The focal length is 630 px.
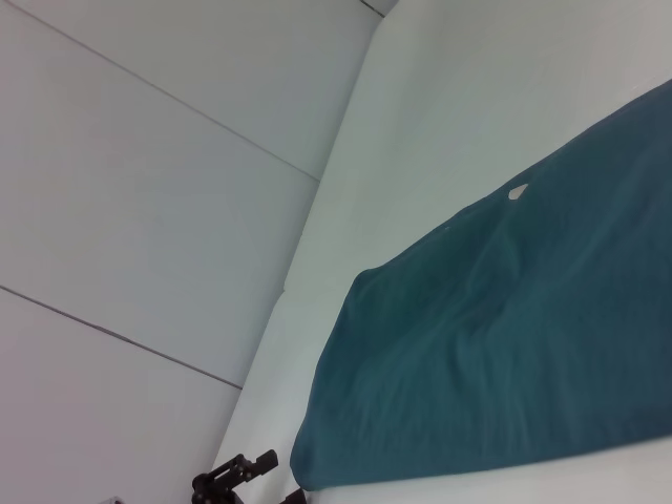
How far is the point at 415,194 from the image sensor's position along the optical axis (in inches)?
27.70

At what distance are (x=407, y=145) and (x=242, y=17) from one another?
0.482 meters

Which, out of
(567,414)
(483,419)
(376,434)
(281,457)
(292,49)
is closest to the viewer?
(567,414)

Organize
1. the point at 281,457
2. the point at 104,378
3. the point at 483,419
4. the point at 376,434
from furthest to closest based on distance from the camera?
the point at 104,378 > the point at 281,457 > the point at 376,434 > the point at 483,419

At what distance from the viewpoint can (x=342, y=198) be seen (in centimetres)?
94.7

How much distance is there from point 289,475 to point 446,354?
26.1cm

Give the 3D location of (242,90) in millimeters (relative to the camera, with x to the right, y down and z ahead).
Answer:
(-171, -280, 1089)

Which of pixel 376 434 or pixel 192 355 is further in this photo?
pixel 192 355

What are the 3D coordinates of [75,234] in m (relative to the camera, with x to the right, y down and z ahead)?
(-0.381, -0.028, 0.914)

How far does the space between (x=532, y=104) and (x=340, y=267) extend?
1.112 ft

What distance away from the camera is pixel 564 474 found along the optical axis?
33.7 centimetres

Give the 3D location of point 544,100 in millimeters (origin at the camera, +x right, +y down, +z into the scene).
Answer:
(172, -132, 547)

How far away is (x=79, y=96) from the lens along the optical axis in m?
0.962

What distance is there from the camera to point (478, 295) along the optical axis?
1.603ft

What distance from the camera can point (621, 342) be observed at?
0.341m

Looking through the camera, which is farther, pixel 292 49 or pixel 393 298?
pixel 292 49

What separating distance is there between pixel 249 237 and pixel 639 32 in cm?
68.9

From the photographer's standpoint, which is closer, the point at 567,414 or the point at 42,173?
the point at 567,414

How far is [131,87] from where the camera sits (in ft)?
3.286

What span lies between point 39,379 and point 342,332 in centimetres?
44.8

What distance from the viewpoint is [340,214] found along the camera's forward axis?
36.16 inches

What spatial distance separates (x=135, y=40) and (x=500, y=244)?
77.3cm

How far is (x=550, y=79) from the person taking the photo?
55.4 centimetres
